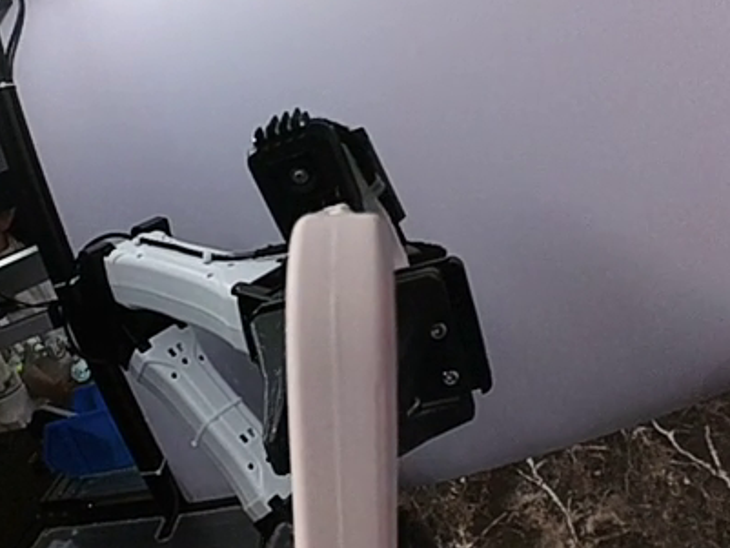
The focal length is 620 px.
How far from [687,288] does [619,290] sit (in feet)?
0.313

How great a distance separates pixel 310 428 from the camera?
0.069m

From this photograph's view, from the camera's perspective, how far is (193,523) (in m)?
0.783

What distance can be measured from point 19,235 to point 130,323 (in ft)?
1.298

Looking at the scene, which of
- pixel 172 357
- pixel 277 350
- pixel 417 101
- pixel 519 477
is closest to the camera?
pixel 277 350

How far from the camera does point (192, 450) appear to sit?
80.4 centimetres

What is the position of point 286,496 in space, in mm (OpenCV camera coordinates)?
(-68, 197, 526)

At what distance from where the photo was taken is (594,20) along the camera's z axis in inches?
24.49

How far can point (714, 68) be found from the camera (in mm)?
633

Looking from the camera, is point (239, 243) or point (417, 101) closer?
point (417, 101)

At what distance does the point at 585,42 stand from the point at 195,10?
433 millimetres

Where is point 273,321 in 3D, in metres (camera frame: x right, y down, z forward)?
(-0.037, 0.019, 0.249)

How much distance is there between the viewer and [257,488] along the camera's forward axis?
53.0 centimetres

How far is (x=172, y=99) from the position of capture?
0.654 metres

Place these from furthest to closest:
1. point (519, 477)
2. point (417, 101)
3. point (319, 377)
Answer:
point (519, 477) > point (417, 101) > point (319, 377)

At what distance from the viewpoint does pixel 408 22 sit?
0.627 metres

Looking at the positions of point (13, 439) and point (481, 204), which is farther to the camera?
point (13, 439)

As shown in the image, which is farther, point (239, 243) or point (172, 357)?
point (239, 243)

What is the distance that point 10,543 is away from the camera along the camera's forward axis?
2182mm

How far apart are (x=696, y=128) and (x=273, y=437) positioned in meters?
0.655

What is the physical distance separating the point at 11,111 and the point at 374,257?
73.4cm

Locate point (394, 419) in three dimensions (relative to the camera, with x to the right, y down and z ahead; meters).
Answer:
(0.003, 0.017, 0.071)

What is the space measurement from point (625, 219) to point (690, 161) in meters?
0.110
